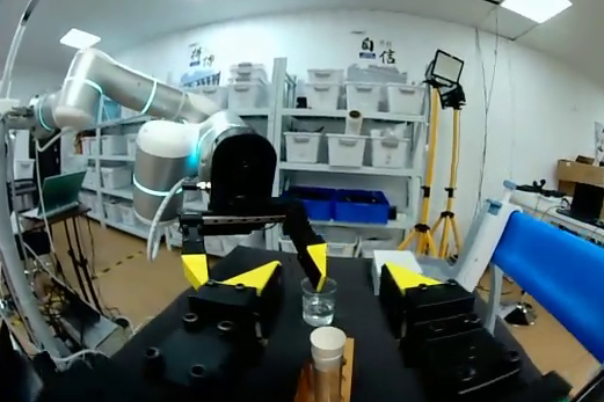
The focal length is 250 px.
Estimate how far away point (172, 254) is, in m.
1.972
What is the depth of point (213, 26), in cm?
230.1
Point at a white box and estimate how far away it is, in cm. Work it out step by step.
Position in the image: (303, 144)
Edges: (286, 147), (318, 147)
Apparent size = 318 - 286 = 32 px
True size: about 24.4 cm
Depth = focal length * true size / apparent size = 250 * 24.4 / 32 = 190.6 cm
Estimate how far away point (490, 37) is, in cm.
207.6
